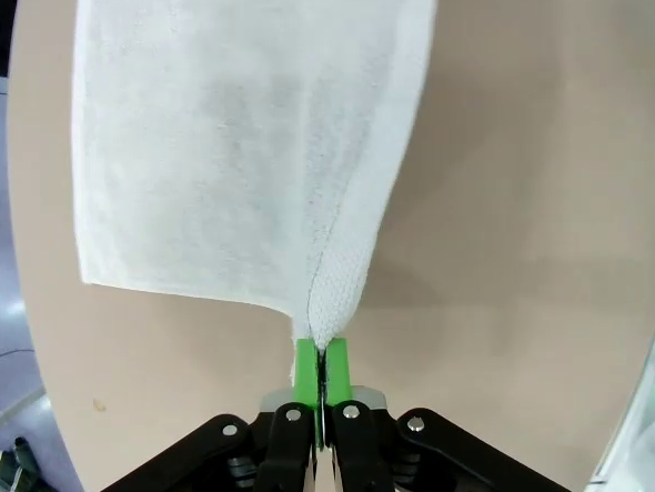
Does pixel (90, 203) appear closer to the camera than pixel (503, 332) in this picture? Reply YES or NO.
NO
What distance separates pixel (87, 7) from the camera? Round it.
26 centimeters
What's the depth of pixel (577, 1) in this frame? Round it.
19 centimeters
